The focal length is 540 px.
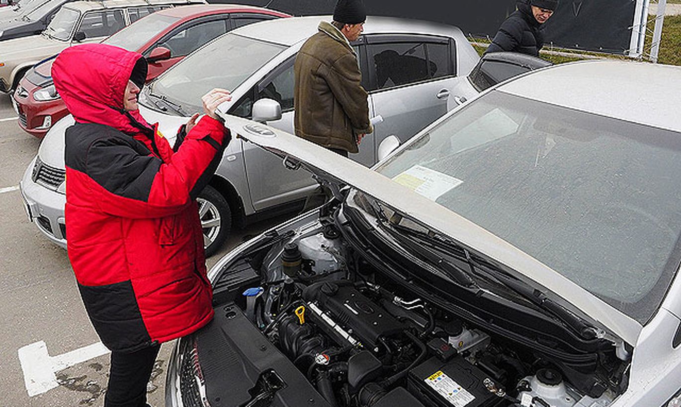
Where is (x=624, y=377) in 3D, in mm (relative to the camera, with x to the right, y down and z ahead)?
(836, 513, 1574)

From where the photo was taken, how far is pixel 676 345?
1652mm

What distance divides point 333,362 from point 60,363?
82.8 inches

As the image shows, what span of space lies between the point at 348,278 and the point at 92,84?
1.32m

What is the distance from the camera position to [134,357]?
2.10 m

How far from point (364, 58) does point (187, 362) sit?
3278 mm

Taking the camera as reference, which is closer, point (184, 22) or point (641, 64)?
point (641, 64)

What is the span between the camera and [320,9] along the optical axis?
12148mm

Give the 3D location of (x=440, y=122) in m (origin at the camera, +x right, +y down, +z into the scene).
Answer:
(0.53, -0.43, 2.83)

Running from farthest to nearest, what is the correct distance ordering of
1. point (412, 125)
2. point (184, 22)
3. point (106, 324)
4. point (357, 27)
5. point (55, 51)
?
point (55, 51)
point (184, 22)
point (412, 125)
point (357, 27)
point (106, 324)

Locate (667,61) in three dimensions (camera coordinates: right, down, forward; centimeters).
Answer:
(521, -226, 852)

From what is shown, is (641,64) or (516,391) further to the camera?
(641,64)

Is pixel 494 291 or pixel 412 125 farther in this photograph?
pixel 412 125

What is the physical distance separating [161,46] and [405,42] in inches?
111

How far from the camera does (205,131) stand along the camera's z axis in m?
1.92

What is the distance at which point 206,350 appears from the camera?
1979 mm

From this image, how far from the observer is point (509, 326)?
1799 millimetres

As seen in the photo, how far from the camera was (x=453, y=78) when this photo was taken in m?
5.09

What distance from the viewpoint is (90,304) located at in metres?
2.01

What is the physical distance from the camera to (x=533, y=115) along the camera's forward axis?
2.52 metres

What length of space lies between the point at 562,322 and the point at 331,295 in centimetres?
88

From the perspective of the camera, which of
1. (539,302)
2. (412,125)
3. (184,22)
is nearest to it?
(539,302)

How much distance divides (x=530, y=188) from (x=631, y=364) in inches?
32.9
